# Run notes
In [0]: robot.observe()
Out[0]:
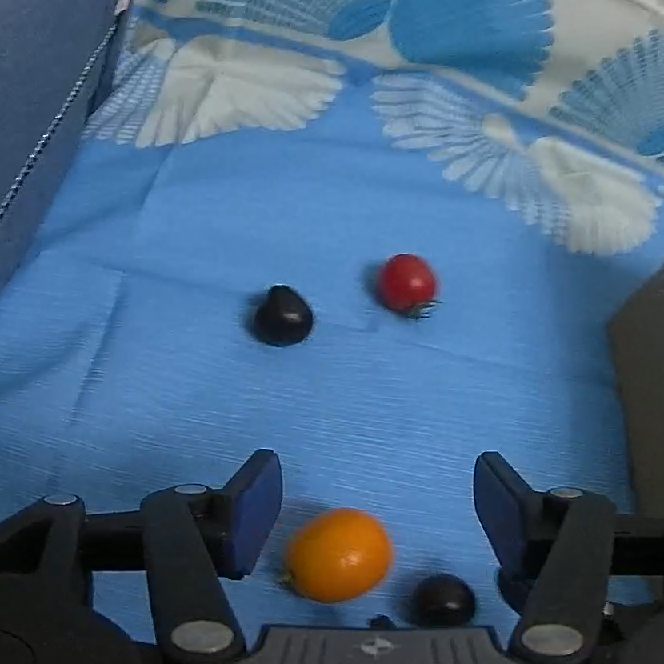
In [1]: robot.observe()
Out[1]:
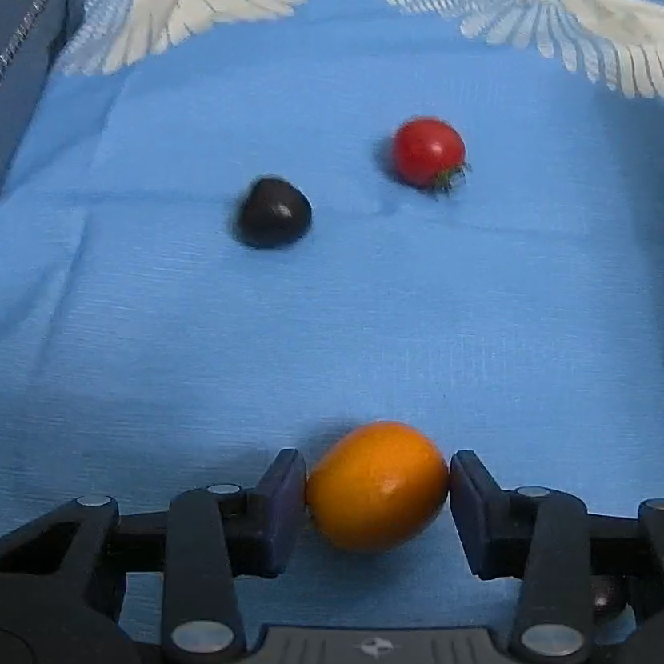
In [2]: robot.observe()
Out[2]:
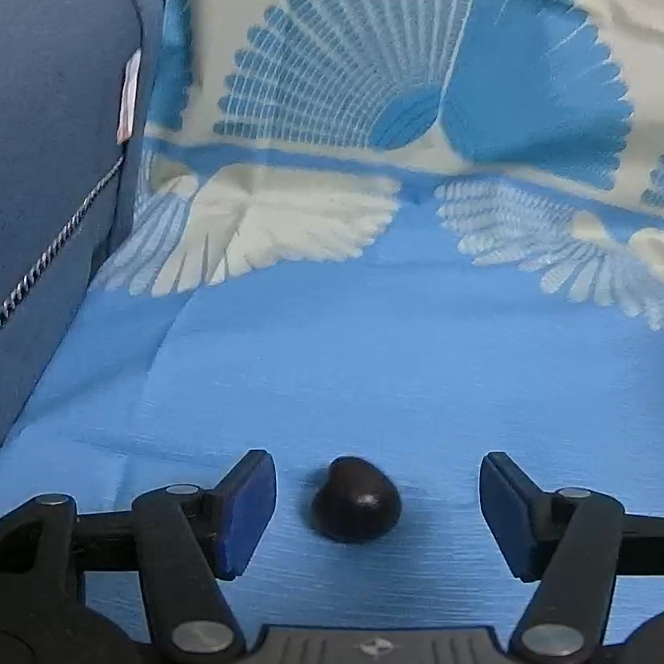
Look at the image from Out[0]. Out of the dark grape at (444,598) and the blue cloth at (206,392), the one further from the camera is the blue cloth.
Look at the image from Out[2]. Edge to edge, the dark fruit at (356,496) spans 0.03 m.
